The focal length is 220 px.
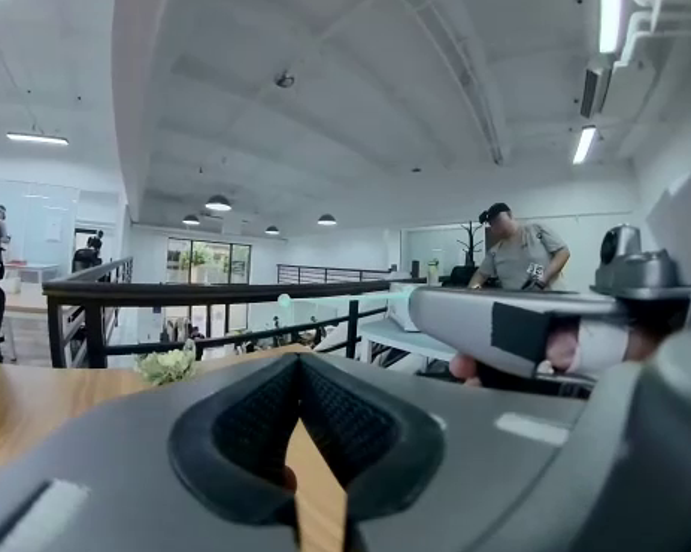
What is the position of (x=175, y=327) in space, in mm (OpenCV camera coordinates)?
(-5773, 1973, 6409)

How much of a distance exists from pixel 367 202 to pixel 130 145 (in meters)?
5.82

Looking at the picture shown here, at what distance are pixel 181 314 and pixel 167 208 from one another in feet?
12.54

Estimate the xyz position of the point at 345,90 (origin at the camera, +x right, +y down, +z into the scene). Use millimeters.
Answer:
(106, -2761, 2725)

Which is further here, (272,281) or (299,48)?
(272,281)

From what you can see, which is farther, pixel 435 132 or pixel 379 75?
pixel 435 132

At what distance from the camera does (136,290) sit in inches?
23.71

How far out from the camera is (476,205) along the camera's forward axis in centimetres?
504.8

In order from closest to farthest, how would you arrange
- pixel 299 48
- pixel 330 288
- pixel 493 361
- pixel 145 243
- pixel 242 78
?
pixel 493 361 → pixel 330 288 → pixel 299 48 → pixel 242 78 → pixel 145 243

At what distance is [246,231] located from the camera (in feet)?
20.93

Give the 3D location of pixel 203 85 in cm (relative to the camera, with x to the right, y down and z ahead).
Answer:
(-199.3, -280.1, 217.5)

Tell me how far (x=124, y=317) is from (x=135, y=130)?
2.80 meters

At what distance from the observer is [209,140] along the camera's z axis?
3.56 metres

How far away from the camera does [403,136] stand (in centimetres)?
403.2

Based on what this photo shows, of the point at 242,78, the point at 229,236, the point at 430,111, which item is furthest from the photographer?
the point at 229,236

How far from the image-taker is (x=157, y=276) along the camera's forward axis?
4.84 meters

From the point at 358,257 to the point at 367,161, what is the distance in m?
2.74

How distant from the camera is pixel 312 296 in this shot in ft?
4.16

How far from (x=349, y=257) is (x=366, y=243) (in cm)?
63.2

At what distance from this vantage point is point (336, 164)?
5241 mm

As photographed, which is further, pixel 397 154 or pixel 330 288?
pixel 397 154

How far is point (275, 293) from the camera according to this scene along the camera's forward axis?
1.08 m

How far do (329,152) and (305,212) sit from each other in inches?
99.68
